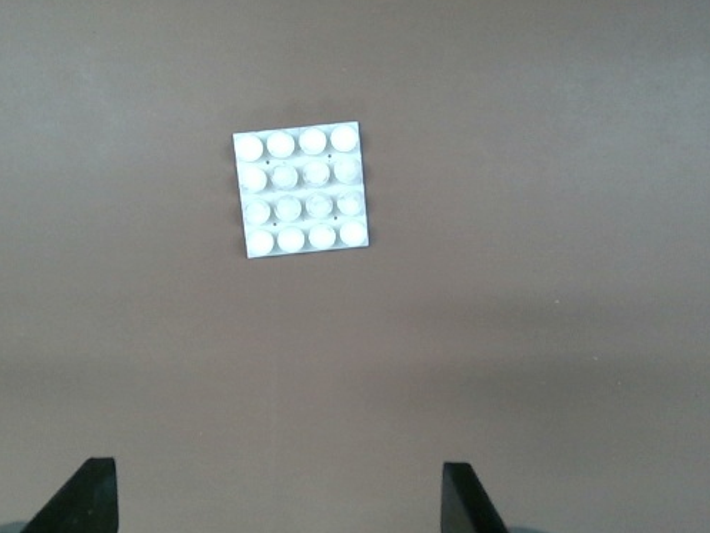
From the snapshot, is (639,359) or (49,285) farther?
(639,359)

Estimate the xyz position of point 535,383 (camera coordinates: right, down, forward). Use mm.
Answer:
(196, 128, 615)

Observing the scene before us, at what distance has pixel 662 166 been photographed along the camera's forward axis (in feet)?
1.939

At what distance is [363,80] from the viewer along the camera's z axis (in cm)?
56.1

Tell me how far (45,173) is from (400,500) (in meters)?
0.524

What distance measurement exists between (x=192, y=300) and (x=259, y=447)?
7.10 inches

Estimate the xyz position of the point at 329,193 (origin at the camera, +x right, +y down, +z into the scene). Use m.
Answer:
(-0.027, -0.074, 0.567)

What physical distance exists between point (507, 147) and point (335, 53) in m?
0.201

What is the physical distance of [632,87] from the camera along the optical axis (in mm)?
578

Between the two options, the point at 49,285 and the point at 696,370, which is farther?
the point at 696,370

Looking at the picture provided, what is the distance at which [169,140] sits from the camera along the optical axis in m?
0.556

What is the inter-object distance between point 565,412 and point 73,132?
604 mm

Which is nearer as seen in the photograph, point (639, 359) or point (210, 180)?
point (210, 180)

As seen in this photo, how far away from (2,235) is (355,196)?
0.373 metres

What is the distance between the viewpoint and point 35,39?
21.01 inches

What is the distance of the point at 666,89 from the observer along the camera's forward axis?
22.85 inches

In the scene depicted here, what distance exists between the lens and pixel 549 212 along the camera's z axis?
1.937ft

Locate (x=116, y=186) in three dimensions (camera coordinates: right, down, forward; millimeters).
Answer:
(-248, -83, 559)

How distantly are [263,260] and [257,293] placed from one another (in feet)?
0.117

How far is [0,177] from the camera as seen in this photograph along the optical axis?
21.64 inches

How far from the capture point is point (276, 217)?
566mm
